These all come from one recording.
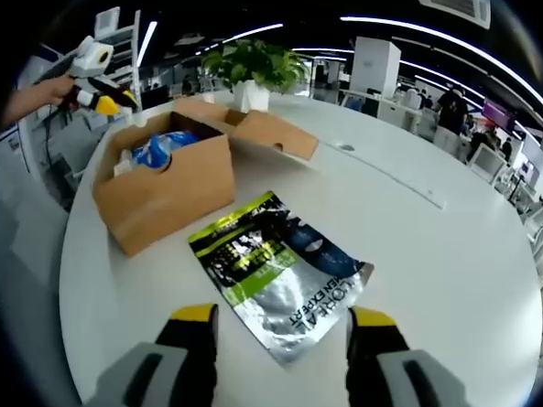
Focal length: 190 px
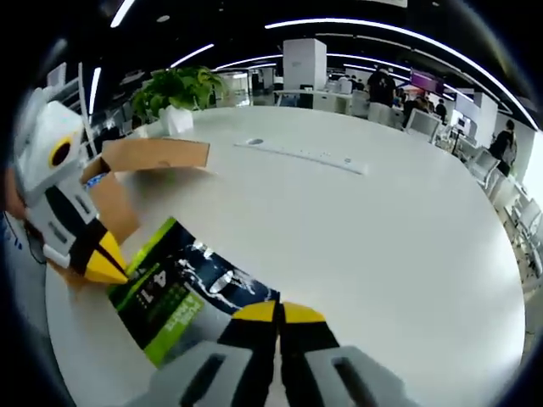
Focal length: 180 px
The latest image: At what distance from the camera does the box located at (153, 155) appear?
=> Roughly 17.9 centimeters.
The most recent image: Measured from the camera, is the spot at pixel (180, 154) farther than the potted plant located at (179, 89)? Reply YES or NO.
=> NO.
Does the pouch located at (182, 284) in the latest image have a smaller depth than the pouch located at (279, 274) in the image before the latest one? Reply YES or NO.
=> YES.
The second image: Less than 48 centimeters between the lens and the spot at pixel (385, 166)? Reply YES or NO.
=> YES.
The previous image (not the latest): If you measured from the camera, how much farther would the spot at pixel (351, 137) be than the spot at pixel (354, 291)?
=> Roughly 33.5 centimeters.
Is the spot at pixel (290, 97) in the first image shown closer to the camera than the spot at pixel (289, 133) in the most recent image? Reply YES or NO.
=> NO.
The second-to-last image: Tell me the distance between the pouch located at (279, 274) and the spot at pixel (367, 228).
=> Roughly 12.5 centimeters.
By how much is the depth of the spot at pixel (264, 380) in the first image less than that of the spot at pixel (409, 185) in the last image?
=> 16.0 centimeters.
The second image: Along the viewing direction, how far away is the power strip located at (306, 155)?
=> Roughly 32.5 centimeters.
